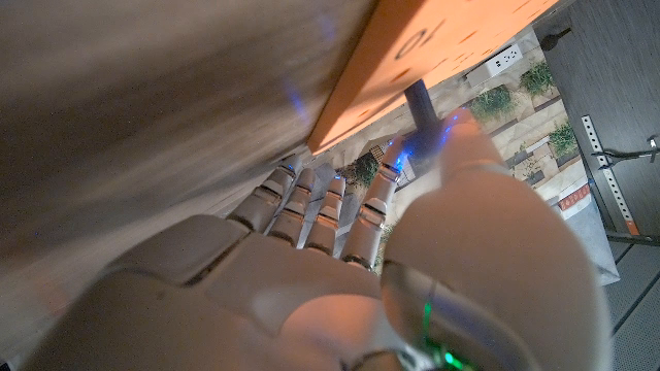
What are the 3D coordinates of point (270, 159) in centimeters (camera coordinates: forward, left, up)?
(15.9, 4.4, 2.2)

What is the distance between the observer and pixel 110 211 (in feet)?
0.265

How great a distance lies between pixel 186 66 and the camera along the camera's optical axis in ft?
0.137

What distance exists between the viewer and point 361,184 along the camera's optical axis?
0.620m

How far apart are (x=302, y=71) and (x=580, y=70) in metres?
2.357

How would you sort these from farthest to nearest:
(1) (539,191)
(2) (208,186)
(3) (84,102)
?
(1) (539,191), (2) (208,186), (3) (84,102)

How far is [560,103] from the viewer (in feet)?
2.662

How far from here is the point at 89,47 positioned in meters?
0.030

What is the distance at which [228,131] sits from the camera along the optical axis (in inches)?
3.01

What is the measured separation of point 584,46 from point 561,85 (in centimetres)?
22.9

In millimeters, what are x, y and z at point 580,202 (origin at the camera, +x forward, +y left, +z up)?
(827, -888, -29)

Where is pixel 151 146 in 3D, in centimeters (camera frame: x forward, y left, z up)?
(5.8, 4.7, 1.1)

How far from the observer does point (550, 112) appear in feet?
2.643

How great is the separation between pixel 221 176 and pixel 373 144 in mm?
567

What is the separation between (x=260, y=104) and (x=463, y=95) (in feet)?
2.772

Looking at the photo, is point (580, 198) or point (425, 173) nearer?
point (425, 173)

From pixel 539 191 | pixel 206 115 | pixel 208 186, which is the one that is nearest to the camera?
pixel 206 115

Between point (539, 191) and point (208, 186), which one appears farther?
point (539, 191)

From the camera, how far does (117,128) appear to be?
0.046 m

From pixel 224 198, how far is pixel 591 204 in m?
1.222

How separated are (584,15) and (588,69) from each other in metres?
0.306

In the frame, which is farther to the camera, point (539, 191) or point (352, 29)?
point (539, 191)

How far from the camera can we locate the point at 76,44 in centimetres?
2.9
